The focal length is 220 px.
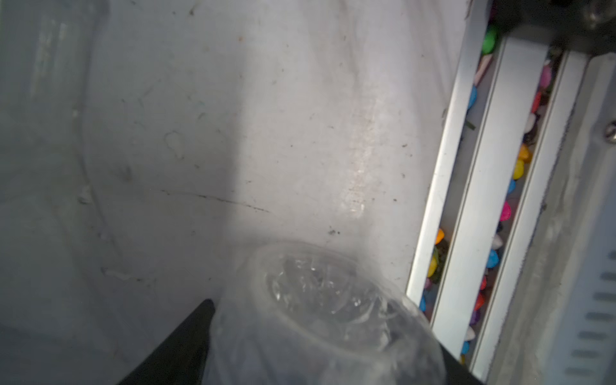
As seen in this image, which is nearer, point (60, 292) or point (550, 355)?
point (60, 292)

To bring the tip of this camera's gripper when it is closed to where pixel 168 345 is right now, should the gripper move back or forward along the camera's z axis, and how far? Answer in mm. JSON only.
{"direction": "back", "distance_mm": 26}

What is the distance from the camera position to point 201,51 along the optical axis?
0.081 m

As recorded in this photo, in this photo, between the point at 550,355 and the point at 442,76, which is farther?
the point at 550,355

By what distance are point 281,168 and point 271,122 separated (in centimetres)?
1.8

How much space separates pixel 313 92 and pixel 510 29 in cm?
8.3

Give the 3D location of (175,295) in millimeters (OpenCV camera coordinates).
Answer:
(-57, 44, 97)

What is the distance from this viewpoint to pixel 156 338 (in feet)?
0.326

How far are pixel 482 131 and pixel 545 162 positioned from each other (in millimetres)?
36

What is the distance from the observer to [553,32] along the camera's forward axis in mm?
84

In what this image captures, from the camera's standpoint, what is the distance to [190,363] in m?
0.076

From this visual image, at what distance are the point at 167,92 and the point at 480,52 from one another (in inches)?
4.96

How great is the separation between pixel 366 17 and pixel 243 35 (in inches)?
1.86

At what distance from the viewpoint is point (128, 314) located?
0.097 m

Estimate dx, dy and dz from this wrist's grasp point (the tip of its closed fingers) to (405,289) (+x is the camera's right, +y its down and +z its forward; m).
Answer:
(0.050, -0.006, 0.010)

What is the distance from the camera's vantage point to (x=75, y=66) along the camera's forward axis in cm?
7.9

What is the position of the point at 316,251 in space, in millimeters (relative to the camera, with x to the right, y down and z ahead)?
(6, 26, 97)

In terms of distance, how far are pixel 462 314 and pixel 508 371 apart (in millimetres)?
43

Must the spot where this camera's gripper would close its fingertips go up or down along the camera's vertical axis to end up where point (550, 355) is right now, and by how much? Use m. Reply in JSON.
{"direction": "down", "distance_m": 0.033}

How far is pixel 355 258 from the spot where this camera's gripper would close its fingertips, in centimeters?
3.3

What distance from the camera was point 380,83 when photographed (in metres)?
0.088

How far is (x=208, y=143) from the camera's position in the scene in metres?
0.087

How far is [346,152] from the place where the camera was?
9.1cm

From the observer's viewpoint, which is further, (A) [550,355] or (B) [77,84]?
(A) [550,355]

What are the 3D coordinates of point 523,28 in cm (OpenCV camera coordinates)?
(8.7, -5.9, 8.4)
